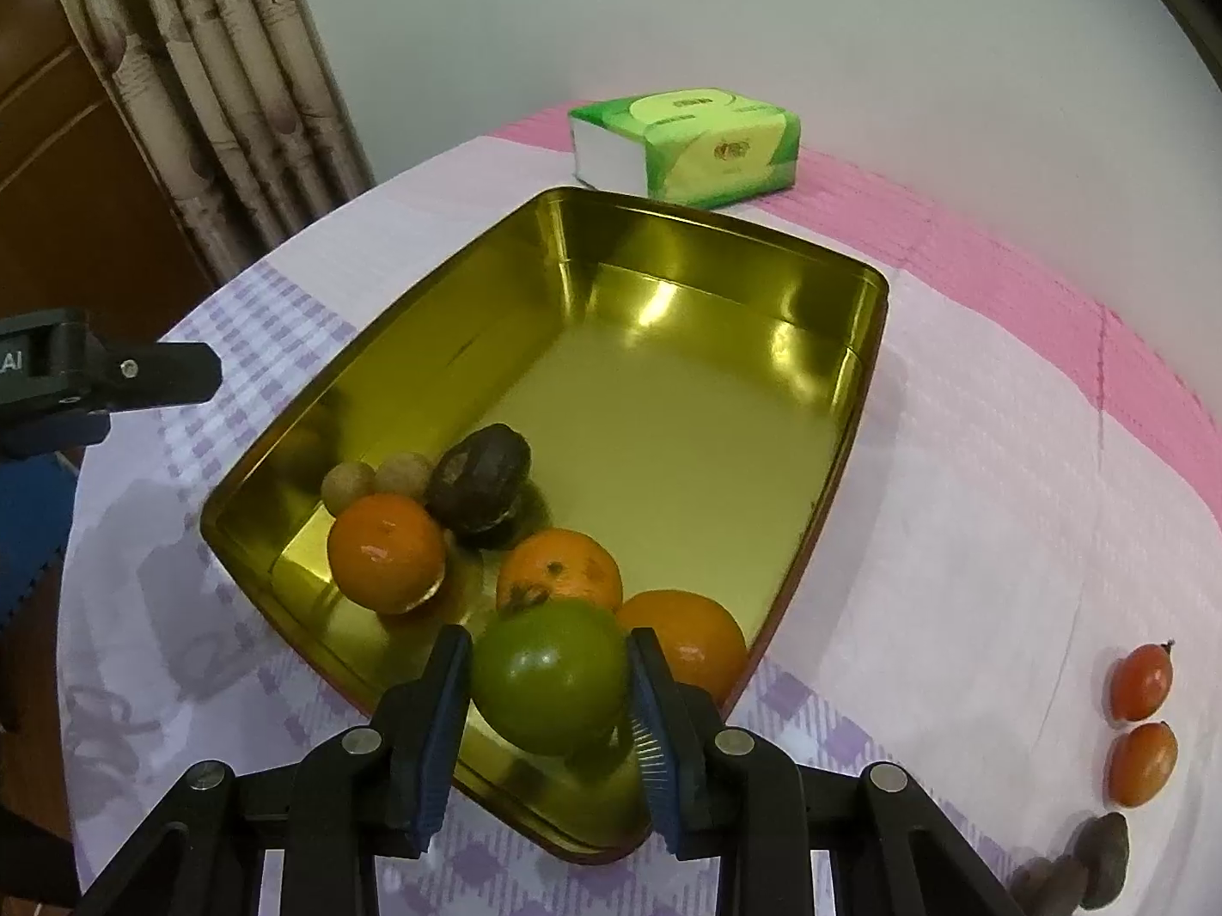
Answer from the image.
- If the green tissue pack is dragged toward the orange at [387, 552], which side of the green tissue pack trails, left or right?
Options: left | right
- right
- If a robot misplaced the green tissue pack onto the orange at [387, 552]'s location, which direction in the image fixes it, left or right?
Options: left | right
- right
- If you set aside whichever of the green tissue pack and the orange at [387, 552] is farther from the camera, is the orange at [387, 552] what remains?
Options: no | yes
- yes
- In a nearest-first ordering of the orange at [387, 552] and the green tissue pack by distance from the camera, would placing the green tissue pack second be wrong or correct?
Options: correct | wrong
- correct
